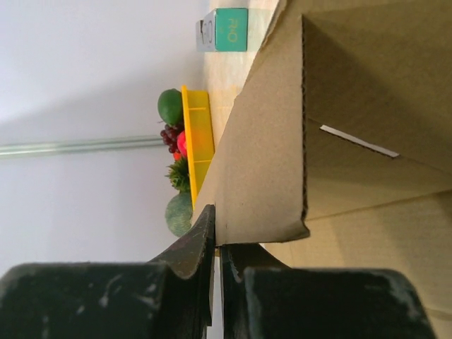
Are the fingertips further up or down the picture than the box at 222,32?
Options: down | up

down

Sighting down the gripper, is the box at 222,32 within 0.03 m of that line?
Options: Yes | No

Yes

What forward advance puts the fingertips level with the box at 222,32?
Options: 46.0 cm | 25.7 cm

25.7 cm

